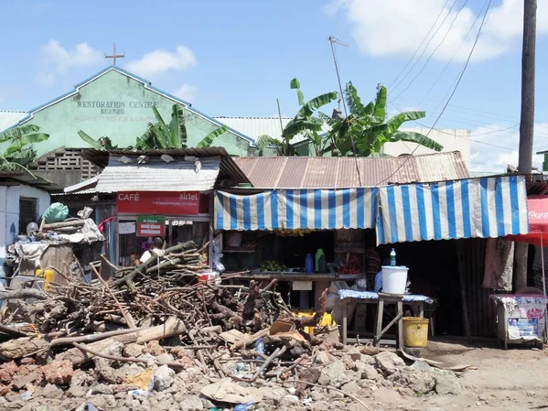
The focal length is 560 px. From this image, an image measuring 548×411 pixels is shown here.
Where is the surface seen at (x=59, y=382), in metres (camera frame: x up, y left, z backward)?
(-2.24, 2.72, -7.15)

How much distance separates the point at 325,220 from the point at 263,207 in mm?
1218

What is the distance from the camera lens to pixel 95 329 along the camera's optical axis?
8.30 m

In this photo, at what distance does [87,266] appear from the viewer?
15724 millimetres

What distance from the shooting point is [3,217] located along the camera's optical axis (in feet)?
46.8

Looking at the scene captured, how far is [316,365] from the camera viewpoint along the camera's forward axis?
7.92 m

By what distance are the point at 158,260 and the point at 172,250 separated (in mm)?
425

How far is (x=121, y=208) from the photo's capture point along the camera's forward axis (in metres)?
11.2

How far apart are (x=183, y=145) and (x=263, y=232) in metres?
7.18

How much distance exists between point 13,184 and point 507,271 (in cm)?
1190

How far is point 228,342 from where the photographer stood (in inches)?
333

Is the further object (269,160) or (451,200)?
(269,160)

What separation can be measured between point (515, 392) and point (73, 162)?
56.2ft

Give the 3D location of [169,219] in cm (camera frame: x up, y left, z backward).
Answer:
(-27, 206, -1113)

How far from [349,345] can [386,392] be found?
2266 millimetres

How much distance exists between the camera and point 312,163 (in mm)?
13953

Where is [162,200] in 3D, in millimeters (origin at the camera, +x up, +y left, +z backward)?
(90, 2190, -11037)

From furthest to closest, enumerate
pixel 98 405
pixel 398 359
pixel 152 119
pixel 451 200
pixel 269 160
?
pixel 152 119, pixel 269 160, pixel 451 200, pixel 398 359, pixel 98 405

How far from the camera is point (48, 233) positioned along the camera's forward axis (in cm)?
1514

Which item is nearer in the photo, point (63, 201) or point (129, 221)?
point (129, 221)

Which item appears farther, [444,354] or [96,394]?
[444,354]

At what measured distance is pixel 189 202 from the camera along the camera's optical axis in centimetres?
1088

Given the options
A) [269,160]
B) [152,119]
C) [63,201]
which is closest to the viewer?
[269,160]
